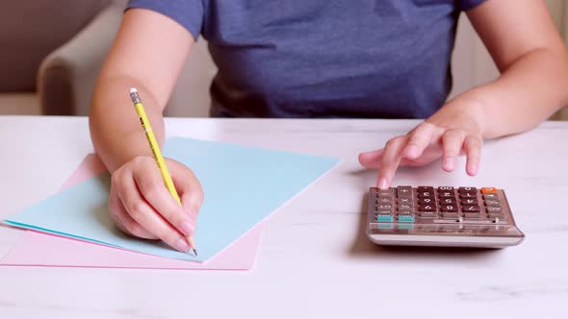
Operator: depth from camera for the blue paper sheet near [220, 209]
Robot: 41.6 inches.
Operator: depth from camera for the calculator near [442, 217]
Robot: 39.0 inches.
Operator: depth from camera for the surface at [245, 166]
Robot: 46.4 inches.
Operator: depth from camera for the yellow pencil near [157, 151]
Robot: 39.9 inches.
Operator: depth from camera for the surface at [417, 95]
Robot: 60.3 inches.
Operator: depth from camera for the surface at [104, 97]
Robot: 49.9 inches.
